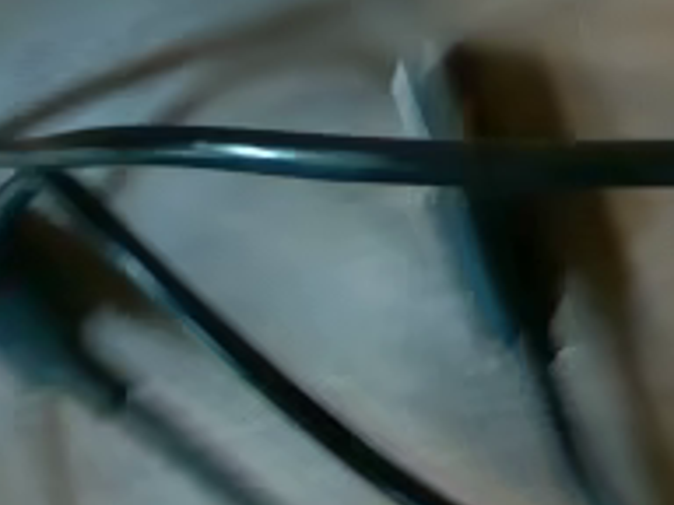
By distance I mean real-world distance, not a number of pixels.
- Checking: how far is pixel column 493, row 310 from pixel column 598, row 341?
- 1.2 cm
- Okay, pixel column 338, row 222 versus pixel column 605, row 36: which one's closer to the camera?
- Pixel column 605, row 36
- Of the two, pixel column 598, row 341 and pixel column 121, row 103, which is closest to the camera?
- Pixel column 598, row 341
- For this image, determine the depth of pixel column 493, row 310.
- 12.5 cm
